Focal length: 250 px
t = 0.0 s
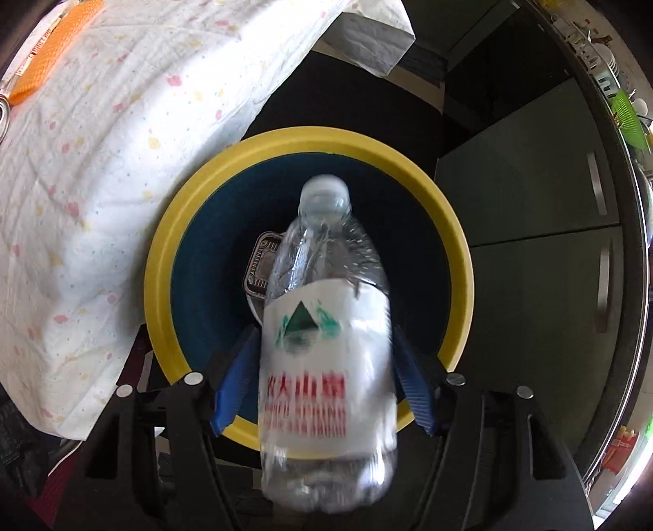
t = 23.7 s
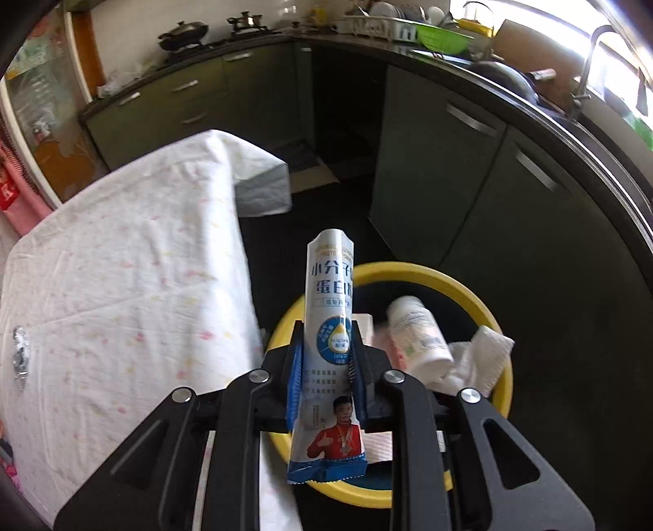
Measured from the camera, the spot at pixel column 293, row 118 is 1362 mm away.
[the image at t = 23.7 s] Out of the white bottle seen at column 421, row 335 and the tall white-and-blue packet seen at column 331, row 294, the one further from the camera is the white bottle.
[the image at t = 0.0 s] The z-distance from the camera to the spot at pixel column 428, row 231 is 172 mm.
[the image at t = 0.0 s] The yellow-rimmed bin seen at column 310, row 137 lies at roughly 125 mm from the camera.
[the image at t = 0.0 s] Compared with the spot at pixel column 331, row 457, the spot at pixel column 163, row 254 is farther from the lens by 39 mm.
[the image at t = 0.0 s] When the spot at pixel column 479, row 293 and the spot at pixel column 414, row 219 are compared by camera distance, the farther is the spot at pixel column 479, row 293.
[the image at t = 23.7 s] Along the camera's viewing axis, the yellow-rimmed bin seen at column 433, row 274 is 236 mm out.
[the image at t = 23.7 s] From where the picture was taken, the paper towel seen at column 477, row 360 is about 188 mm away.
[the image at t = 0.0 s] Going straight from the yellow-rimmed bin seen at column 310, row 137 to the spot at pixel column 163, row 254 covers 100 mm.
